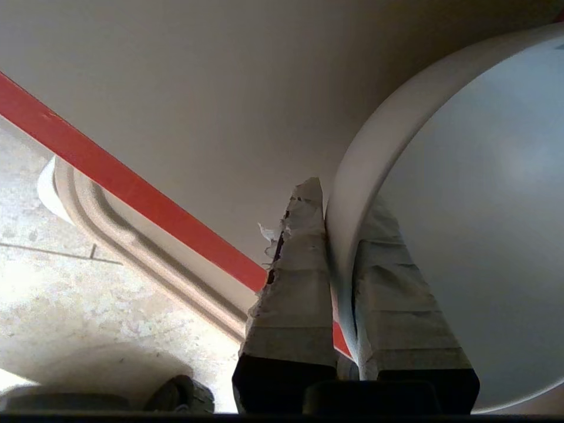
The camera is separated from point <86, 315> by 0.629 meters.
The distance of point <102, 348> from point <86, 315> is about 0.070 meters.
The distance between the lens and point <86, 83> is 0.119 meters.
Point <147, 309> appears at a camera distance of 0.662 meters.
